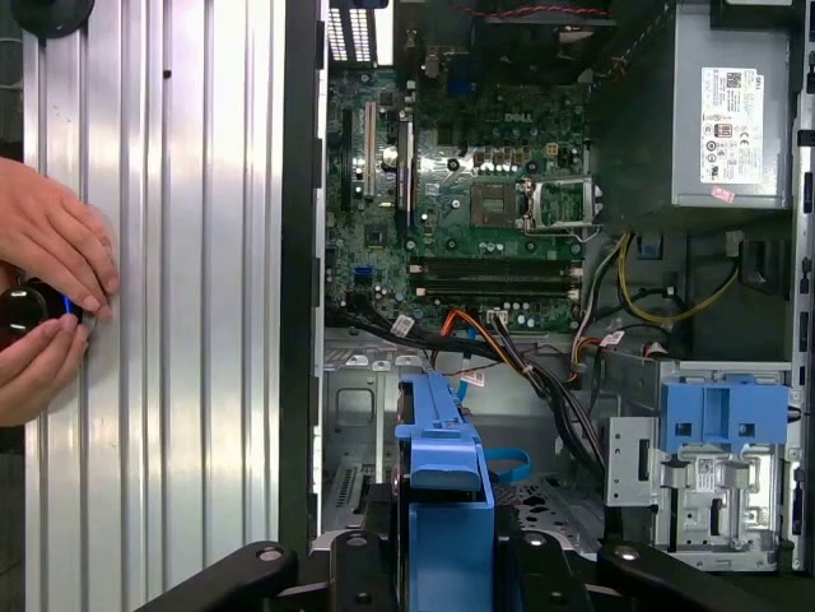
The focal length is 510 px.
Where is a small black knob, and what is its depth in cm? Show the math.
Location: (27, 313)
Endpoints: (23, 282), (39, 324)
Span in pixels = √((39 - 23)² + (324 - 282)²) = 45 px
True span ≈ 4.1 cm
Depth = focal length · true span / span in pixels = 510 · 4.1 / 45 = 46.5 cm
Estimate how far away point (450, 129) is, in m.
0.478
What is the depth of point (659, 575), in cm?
10.1
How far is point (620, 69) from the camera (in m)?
0.406
